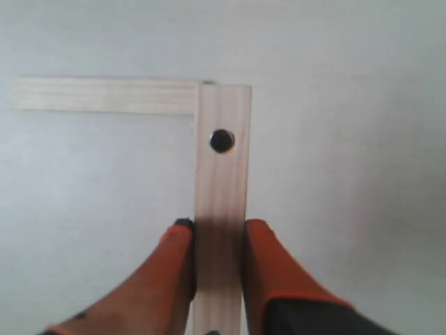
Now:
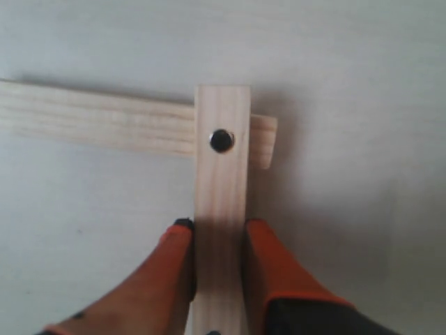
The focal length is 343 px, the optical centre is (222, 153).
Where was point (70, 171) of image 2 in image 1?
[83, 138]
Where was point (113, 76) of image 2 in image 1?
[108, 70]
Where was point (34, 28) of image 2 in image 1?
[56, 44]
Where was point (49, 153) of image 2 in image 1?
[69, 127]
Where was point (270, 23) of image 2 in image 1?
[208, 25]
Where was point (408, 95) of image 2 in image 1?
[306, 64]
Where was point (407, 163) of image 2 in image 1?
[313, 111]
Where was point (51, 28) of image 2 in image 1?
[67, 43]
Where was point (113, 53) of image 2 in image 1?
[107, 55]
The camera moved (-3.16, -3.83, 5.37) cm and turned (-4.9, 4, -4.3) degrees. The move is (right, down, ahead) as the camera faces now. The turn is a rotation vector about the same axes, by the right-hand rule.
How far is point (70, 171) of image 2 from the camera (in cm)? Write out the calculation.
In image 1: (83, 138)
Lens distortion: small
Corrected for the turn = (83, 138) rotated by (4.9, -4, 4.3) degrees = (56, 96)
Shift in y = 96 − 171 = -75 px
Pixels from centre = 96 − 153 = -57 px
Depth = (focal length × move down − pixels from centre × move ahead) ÷ shift = (343 × (-3.83) − (-57) × 5.37) ÷ (-75) = (-1313.69 − (-306.09)) ÷ (-75) = -1007.6 ÷ (-75) = 13.4 cm
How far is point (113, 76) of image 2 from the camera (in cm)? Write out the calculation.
In image 1: (108, 70)
Lens distortion: small
Corrected for the turn = (108, 70) rotated by (4.9, -4, 4.3) degrees = (85, 26)
Shift in y = 26 − 76 = -50 px
Pixels from centre = 26 − 153 = -127 px
Depth = (focal length × move down − pixels from centre × move ahead) ÷ shift = (343 × (-3.83) − (-127) × 5.37) ÷ (-50) = (-1313.69 − (-681.99)) ÷ (-50) = -631.7 ÷ (-50) = 12.6 cm
